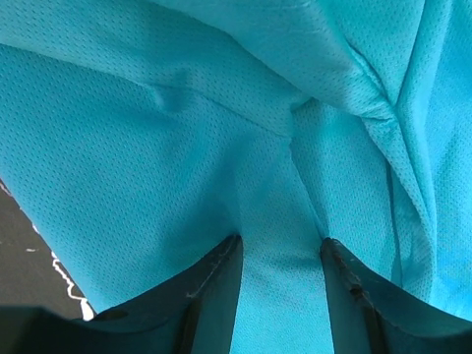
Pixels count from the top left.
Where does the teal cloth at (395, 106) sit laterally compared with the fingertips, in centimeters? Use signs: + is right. 3.8
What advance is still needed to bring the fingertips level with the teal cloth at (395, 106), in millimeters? 22
